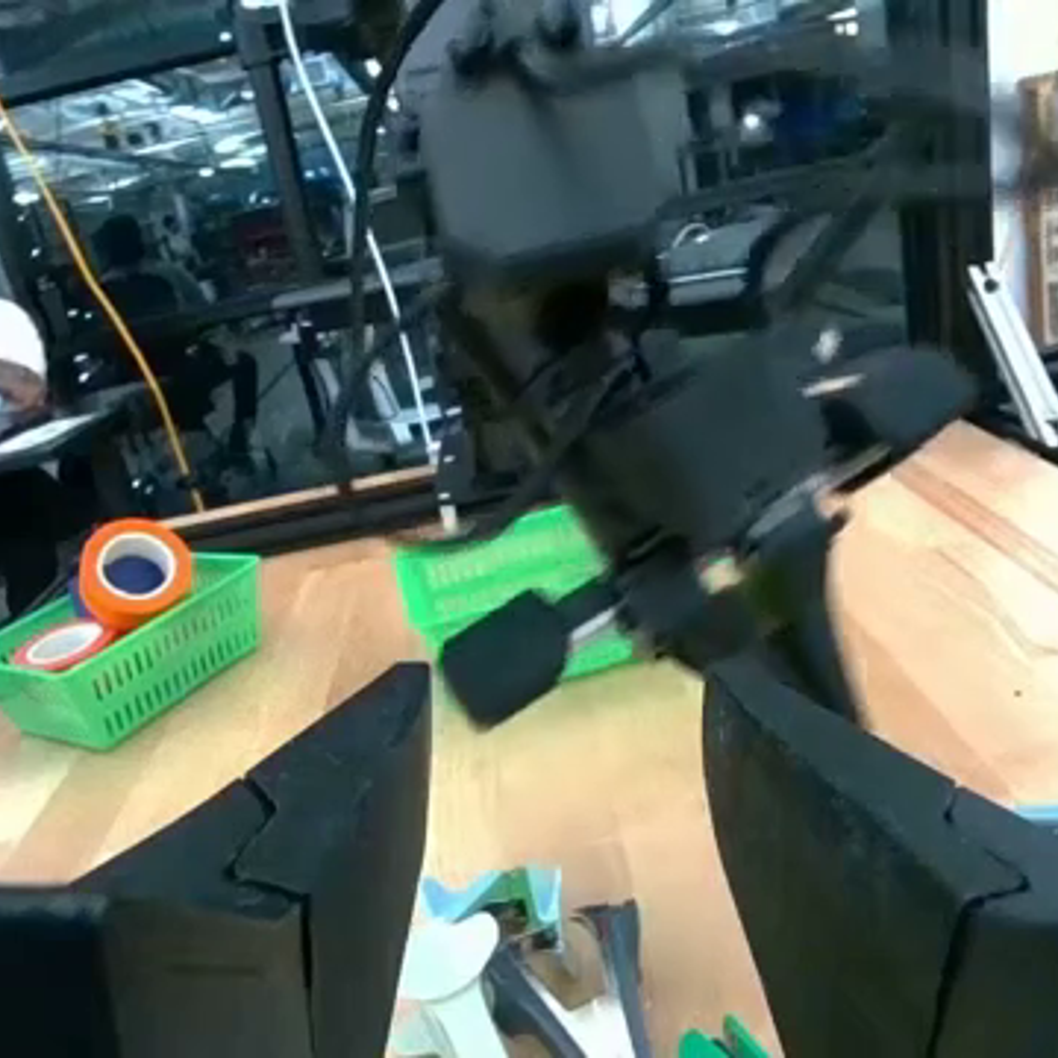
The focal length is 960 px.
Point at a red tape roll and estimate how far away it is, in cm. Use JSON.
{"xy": [136, 548], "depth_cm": 56.7}
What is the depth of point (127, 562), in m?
0.567
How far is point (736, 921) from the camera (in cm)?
32.4
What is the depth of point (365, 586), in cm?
69.6
